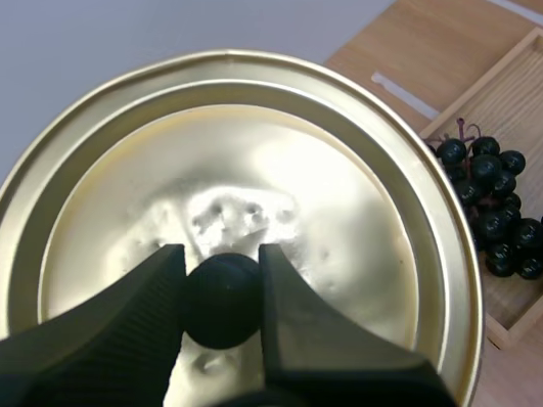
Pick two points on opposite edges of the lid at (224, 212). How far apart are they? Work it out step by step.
Real span ~ 16.2 cm
Endpoints: (2, 187), (470, 240)
Apparent span = sqrt((470 - 2)**2 + (240 - 187)**2) = 471 px
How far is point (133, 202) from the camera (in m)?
0.151
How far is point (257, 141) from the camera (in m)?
0.154
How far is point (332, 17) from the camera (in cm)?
42.1
